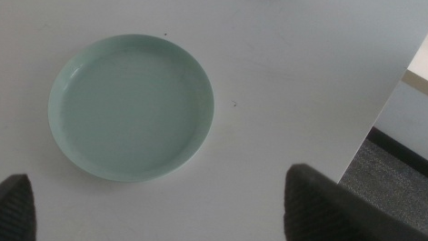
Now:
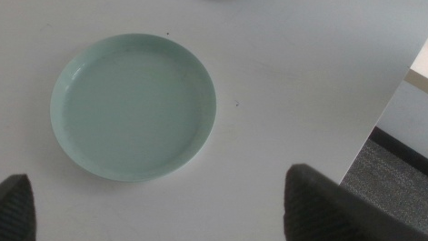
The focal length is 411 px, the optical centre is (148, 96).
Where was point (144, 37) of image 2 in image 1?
[142, 38]
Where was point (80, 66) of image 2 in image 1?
[78, 67]
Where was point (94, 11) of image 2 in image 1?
[93, 11]
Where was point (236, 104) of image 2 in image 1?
[234, 104]
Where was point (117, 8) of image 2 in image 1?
[115, 9]
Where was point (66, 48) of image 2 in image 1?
[65, 49]
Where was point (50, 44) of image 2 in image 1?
[48, 44]
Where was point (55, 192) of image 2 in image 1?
[53, 192]
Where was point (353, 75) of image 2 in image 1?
[350, 76]
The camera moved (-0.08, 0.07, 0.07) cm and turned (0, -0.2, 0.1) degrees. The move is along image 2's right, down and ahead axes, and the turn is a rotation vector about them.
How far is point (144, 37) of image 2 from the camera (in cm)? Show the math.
In image 1: (142, 38)
Lens distortion: small
Corrected for the turn = (142, 38) rotated by (0, 0.2, -0.1) degrees = (143, 38)
Parallax in x = 143 - 144 = -1 px, too small to triangulate
Depth by eye: about 51.0 cm
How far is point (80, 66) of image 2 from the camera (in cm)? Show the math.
In image 1: (78, 67)
Lens distortion: small
Corrected for the turn = (78, 67) rotated by (0, 0.2, -0.1) degrees = (79, 67)
Parallax in x = 79 - 80 = -1 px, too small to triangulate
Depth by eye: about 50.9 cm
